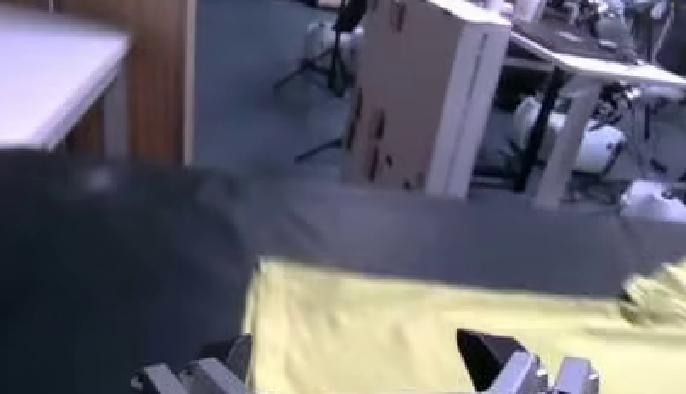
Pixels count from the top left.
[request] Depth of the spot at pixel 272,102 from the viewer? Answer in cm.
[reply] 318.4 centimeters
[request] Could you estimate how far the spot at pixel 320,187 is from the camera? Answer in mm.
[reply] 582 millimeters
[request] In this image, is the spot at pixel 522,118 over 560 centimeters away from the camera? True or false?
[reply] False
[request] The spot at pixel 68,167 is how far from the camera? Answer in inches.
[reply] 20.9 inches
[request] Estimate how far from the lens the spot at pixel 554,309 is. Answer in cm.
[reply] 46.2 centimeters
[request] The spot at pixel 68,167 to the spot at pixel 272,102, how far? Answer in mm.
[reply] 2703 millimeters
